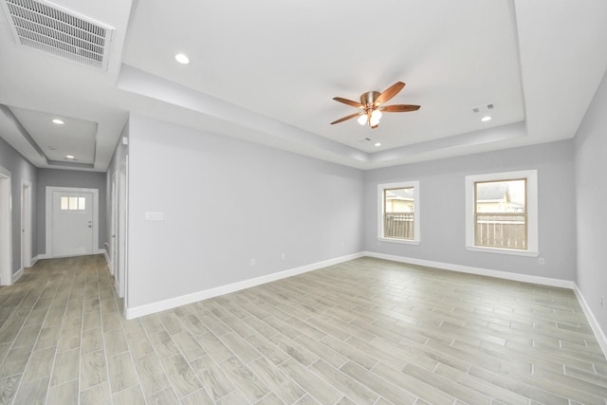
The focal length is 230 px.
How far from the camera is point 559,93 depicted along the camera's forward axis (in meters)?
2.47

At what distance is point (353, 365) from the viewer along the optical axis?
2033mm

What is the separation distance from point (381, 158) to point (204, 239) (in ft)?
14.4

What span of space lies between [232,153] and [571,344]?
4.76 m

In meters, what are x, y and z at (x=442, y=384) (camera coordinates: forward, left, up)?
(1.80, -1.07, -1.40)

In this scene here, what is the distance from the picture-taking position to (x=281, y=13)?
1805 mm

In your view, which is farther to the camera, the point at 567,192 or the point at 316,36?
the point at 567,192

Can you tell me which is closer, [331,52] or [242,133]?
[331,52]

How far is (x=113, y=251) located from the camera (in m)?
4.67

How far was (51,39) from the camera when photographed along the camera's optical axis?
1747 millimetres

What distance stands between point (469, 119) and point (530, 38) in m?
2.41

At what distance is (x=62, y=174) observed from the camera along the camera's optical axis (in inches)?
268

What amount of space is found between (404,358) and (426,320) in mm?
958

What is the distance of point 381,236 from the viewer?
6.54 meters

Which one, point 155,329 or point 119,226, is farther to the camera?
point 119,226

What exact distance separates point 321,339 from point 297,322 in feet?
1.49

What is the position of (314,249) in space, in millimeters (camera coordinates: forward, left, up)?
(5375, -251, -1091)

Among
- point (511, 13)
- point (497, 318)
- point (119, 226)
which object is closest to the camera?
point (511, 13)

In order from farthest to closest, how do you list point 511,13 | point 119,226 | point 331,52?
point 119,226 > point 331,52 > point 511,13

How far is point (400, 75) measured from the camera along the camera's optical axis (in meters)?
2.60

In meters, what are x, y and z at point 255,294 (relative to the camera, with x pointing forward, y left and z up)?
(3.75, 0.77, -1.48)

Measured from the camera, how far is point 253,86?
2871mm

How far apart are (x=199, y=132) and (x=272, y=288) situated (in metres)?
2.81
